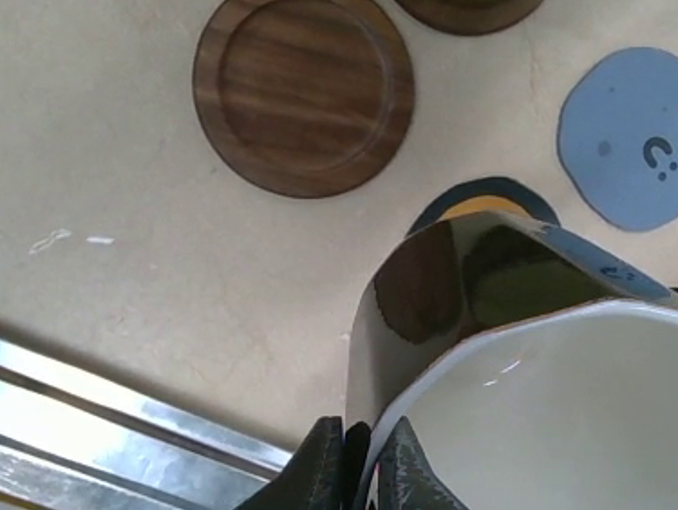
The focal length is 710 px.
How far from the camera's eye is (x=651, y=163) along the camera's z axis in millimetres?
326

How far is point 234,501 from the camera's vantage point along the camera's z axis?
311mm

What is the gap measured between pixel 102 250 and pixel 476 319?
0.214m

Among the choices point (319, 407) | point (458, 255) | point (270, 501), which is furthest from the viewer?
point (319, 407)

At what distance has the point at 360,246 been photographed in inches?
12.27

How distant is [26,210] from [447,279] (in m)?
0.206

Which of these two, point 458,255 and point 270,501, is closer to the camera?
point 270,501

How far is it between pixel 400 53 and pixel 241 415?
0.169 metres

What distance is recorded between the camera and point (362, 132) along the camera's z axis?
30.1 centimetres

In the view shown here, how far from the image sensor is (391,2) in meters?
0.304

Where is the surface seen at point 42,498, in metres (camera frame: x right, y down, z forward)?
(-0.125, 0.103, 0.300)

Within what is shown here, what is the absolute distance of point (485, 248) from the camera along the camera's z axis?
6.14 inches

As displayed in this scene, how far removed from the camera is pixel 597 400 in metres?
0.162

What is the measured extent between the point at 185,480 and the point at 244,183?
0.429 feet

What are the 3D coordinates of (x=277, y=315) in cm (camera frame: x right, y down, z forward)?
(-2.6, 2.7, 30.8)

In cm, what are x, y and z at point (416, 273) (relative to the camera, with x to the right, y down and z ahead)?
(1.8, 0.4, 16.1)

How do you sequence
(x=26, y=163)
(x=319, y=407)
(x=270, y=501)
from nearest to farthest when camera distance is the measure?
(x=270, y=501) → (x=26, y=163) → (x=319, y=407)

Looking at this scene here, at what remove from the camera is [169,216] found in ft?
0.980

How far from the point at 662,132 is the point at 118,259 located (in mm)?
252

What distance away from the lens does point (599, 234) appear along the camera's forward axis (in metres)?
0.327

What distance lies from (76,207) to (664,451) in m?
0.237

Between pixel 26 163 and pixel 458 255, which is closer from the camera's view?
pixel 458 255

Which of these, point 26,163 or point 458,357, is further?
point 26,163
